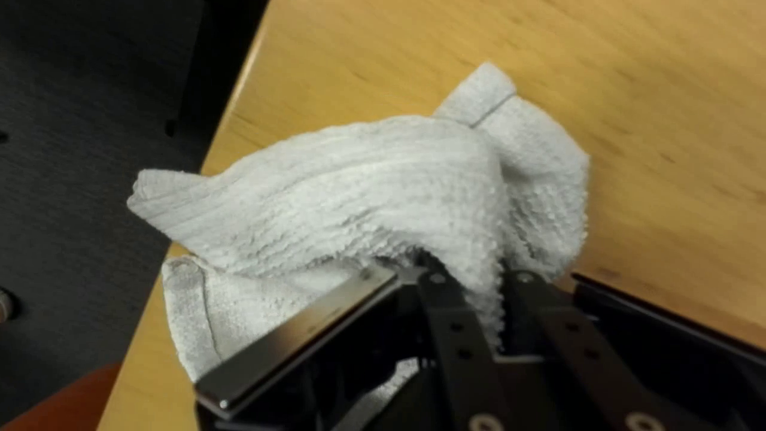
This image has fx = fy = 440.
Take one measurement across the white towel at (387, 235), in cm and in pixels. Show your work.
Actual span: about 16.5 cm
Edge pixels: (166, 305), (586, 173)
Span in pixels = sqrt((586 - 166)^2 + (305 - 173)^2) = 440 px
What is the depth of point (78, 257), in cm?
99.7
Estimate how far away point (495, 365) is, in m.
0.091
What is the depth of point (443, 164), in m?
0.142
